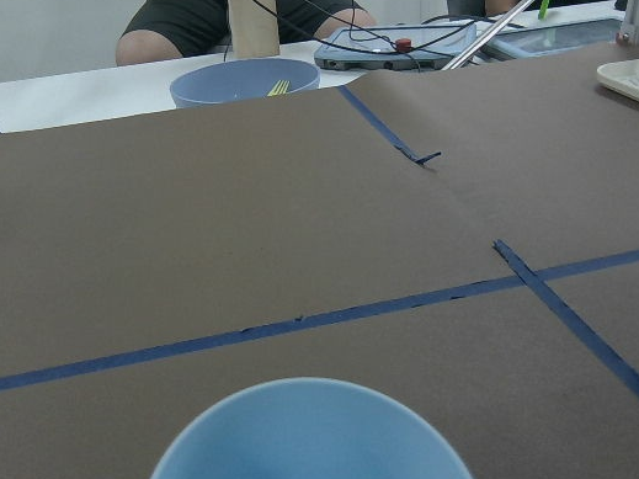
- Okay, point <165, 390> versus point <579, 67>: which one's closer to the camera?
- point <165, 390>
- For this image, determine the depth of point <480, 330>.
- 11.8 inches
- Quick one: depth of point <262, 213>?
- 16.5 inches
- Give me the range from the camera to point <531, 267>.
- 13.5 inches
